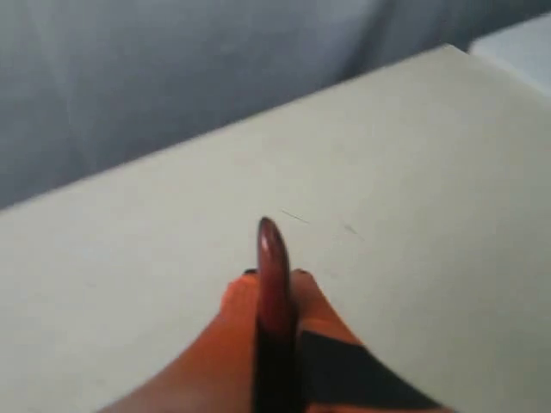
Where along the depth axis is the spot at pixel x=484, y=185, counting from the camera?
The spot at pixel x=484, y=185 sits about 48.1cm away.
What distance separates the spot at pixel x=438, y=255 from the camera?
40.6cm or so.
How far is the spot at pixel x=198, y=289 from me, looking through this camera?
Maybe 34.8cm.
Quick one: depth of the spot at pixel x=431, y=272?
Roughly 39.2cm.
